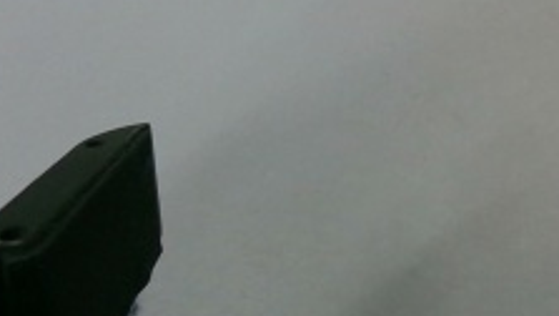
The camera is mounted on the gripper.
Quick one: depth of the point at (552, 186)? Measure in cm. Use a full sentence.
The distance between the lens and the point at (552, 186) is 15.2 centimeters.
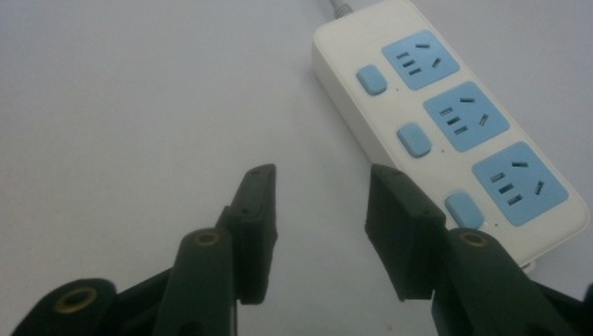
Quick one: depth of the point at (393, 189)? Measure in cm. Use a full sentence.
The distance between the lens and the point at (393, 189) is 8.5 centimeters.
